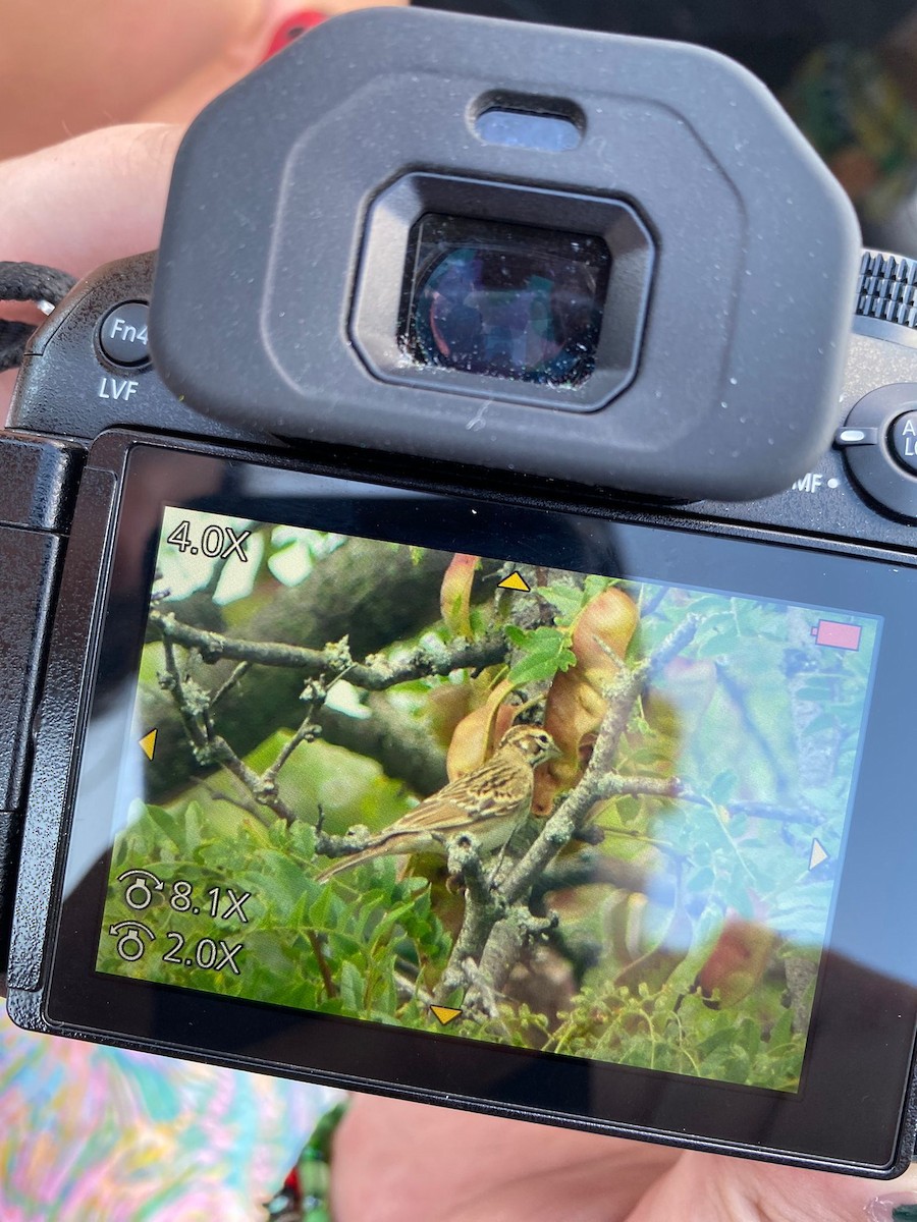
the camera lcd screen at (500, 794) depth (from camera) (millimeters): 141
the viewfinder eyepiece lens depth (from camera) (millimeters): 119
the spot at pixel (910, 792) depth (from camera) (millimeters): 139
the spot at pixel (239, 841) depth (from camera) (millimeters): 142
